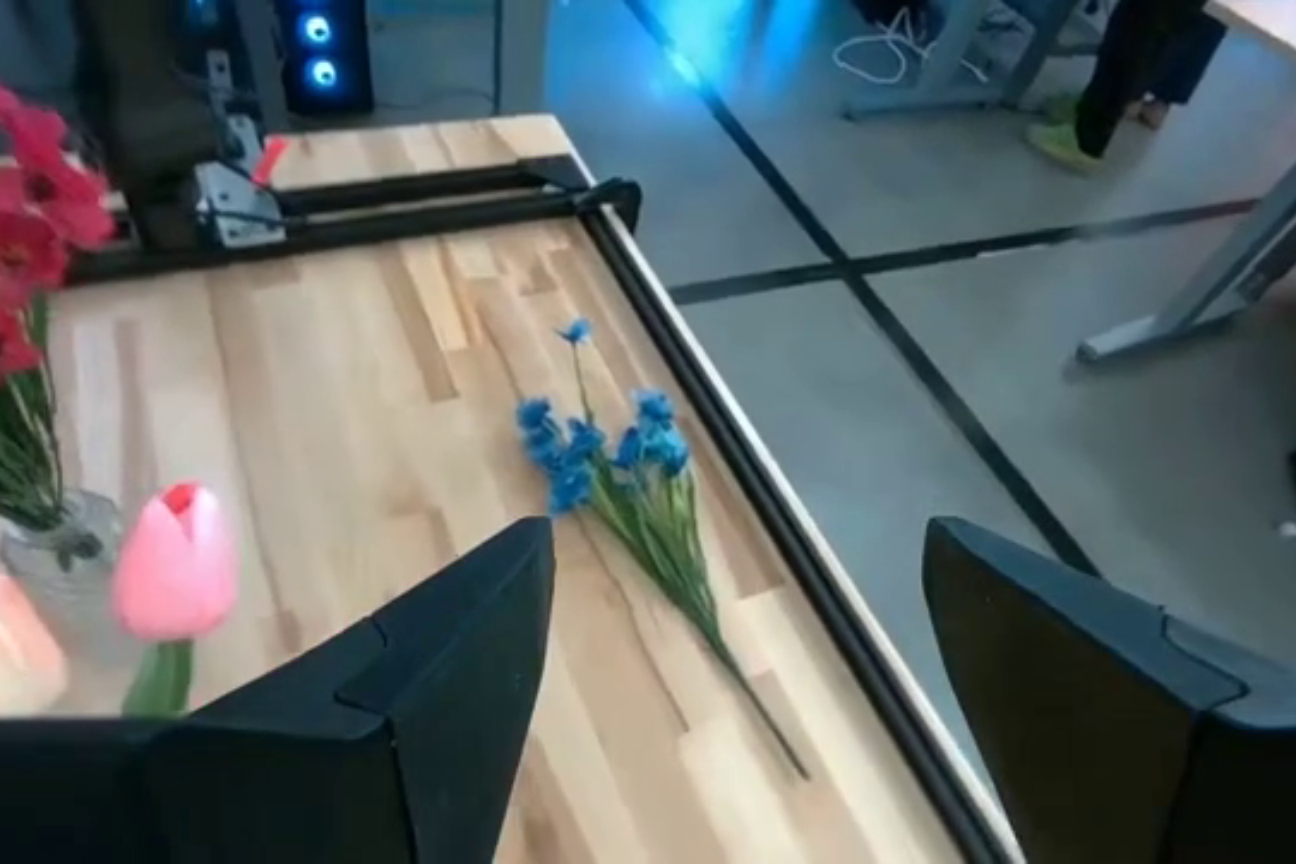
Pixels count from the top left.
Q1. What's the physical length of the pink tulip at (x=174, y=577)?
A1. ~0.043 meters

